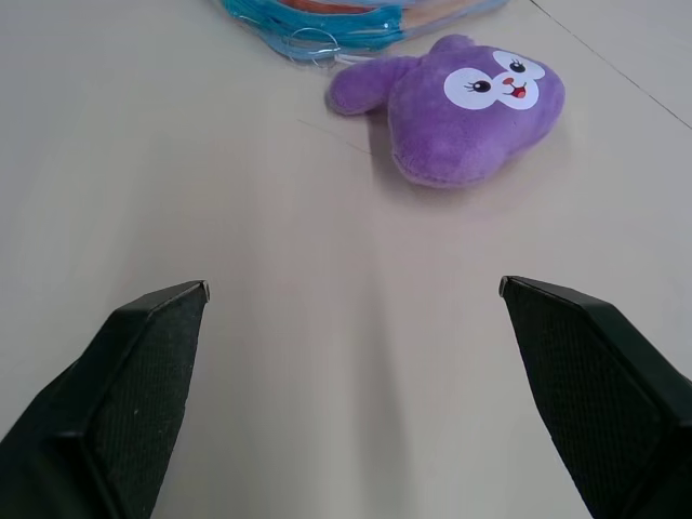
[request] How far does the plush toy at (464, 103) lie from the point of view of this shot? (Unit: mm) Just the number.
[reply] 204
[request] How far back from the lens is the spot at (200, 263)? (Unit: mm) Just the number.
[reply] 208
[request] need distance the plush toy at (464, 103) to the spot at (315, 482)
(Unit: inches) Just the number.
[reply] 7.1
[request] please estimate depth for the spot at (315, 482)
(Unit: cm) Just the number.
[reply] 16.7
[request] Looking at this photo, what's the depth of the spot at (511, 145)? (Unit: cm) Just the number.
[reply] 20.6
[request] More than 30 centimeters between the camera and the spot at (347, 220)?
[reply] nope
